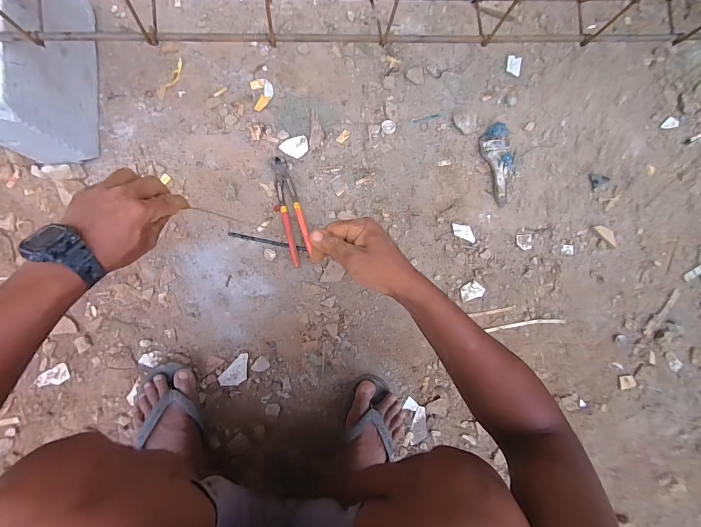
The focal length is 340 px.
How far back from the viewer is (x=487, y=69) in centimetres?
73.7

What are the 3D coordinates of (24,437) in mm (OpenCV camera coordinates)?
(-553, 295, 574)

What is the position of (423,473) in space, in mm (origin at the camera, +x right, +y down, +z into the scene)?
(65, 189, 304)

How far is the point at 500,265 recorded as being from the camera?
71.4 centimetres

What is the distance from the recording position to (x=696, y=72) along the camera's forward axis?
777mm

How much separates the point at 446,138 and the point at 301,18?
39.2cm

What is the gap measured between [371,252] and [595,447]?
692mm

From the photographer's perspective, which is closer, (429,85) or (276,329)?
(276,329)

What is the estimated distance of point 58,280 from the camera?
325 millimetres

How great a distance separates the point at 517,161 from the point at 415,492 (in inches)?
27.06

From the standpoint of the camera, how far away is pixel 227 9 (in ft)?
2.275

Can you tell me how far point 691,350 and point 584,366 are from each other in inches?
10.02

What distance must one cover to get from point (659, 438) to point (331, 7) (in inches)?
44.45

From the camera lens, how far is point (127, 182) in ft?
1.262

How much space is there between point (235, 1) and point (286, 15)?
10.9 centimetres

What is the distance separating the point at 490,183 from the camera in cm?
71.9

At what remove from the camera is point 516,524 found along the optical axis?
0.837 ft

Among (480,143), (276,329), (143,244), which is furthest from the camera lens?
(480,143)

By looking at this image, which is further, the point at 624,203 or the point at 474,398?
the point at 624,203

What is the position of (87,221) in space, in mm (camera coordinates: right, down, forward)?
(-275, -44, 354)

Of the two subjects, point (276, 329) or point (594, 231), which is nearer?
point (276, 329)

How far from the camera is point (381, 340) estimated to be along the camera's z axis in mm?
672

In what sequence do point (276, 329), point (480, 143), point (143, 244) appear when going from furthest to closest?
1. point (480, 143)
2. point (276, 329)
3. point (143, 244)
